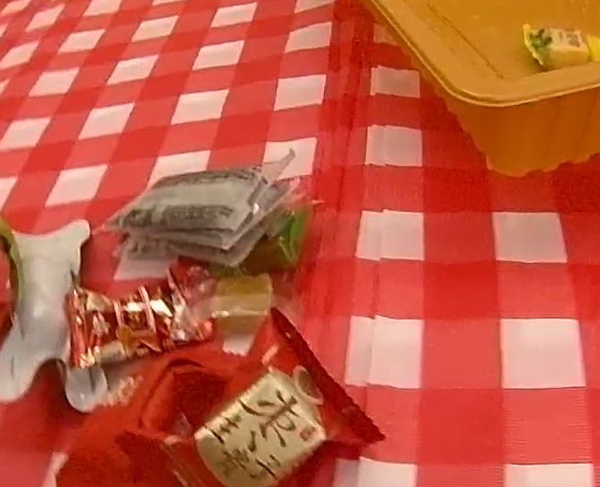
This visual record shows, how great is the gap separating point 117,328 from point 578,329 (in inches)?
6.60

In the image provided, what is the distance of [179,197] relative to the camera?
27.4 centimetres

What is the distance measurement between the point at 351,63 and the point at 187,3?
0.177m

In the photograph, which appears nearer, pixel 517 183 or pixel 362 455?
pixel 362 455

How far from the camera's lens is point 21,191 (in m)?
0.358

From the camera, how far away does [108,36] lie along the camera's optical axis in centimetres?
47.1

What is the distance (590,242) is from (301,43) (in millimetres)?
211

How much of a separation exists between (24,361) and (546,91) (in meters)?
0.206

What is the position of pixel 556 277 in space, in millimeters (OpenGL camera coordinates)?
(96, -11, -251)

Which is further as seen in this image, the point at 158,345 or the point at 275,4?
the point at 275,4

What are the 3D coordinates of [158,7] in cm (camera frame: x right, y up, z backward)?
(-10.0, 17.5, -48.8)

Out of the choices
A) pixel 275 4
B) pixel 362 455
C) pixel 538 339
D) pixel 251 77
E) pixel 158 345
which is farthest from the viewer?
pixel 275 4

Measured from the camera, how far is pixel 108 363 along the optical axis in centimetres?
25.4

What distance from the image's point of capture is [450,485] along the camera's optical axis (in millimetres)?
202

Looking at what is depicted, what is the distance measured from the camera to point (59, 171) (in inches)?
14.24

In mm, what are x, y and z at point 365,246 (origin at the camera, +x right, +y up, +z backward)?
(26, -1, -275)

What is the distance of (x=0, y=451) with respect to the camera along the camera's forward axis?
23.9 cm

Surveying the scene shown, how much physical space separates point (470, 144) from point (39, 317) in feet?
0.654

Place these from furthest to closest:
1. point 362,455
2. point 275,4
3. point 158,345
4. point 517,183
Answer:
point 275,4 → point 517,183 → point 158,345 → point 362,455

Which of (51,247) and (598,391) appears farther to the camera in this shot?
(51,247)

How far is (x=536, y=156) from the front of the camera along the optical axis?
0.281m

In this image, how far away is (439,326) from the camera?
0.800ft

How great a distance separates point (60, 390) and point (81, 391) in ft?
0.064
